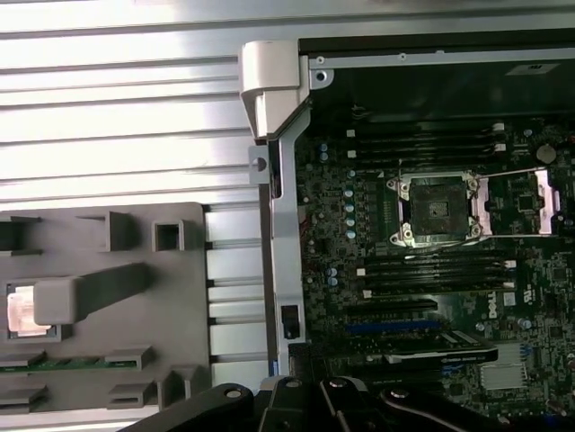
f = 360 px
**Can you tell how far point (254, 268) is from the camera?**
Point (254, 268) sits about 37.7 cm away.

